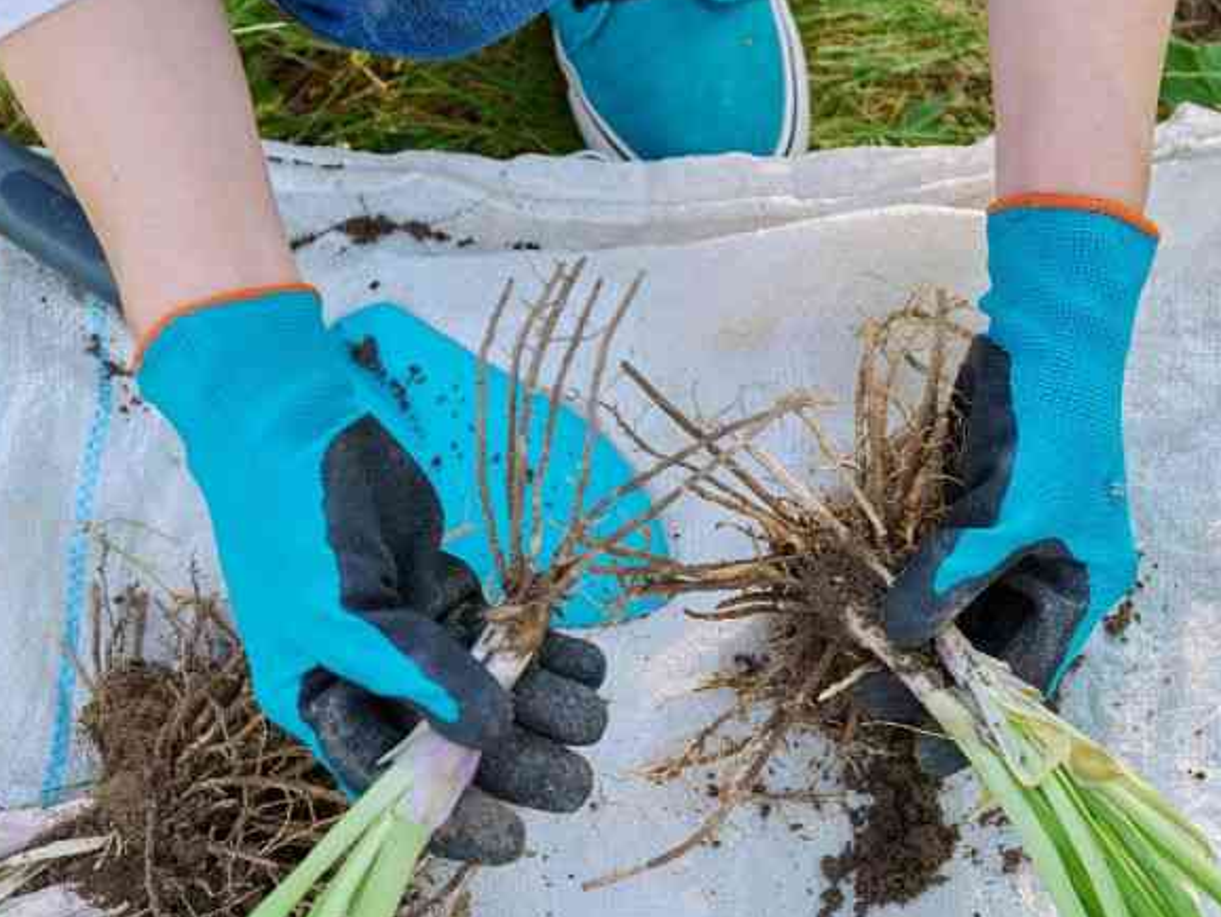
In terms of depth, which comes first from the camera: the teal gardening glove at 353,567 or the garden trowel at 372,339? I'd say the teal gardening glove.
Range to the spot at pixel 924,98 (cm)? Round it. The camera is 107 cm from the spot at pixel 924,98.
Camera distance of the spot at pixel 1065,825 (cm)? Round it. The spot at pixel 1065,825 sits about 82 cm away.
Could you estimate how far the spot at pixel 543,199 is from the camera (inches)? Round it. Around 40 in.
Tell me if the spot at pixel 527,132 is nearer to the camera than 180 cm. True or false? True.
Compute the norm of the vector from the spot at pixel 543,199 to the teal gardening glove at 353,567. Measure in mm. They're about 240 mm apart.
